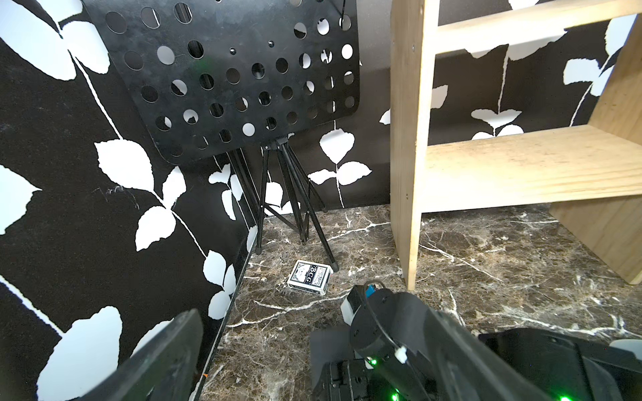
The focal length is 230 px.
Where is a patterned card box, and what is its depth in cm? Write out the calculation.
Pixel: (309, 278)
Endpoints: (291, 272), (328, 281)
Size in pixels = sqrt((328 - 291)^2 + (281 - 272)^2) = 38 px
Real size ≈ 9.3 cm
Depth = focal length * real size / size in pixels = 230 * 9.3 / 38 = 56.3 cm
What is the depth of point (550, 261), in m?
0.469
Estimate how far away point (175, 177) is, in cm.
46.2
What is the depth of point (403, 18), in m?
0.312
